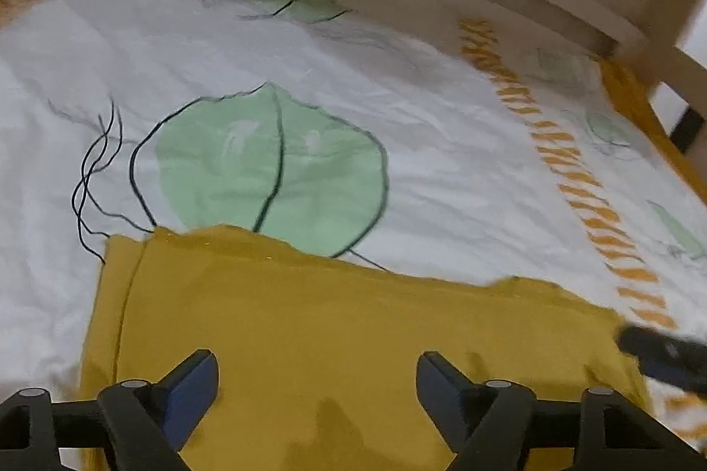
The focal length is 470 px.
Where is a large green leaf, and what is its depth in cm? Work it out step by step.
Pixel: (265, 161)
Edge pixels: (152, 139), (385, 187)
Size in pixels = √((385 - 152)² + (187 - 139)²) = 238 px
Real size ≈ 21.0 cm
Distance = focal length × real size / size in pixels = 470 × 21.0 / 238 = 41.5 cm
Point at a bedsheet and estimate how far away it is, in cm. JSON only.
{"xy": [41, 82], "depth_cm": 38.5}
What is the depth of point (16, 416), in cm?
8.0
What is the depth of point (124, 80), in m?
0.431
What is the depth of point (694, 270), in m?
0.493
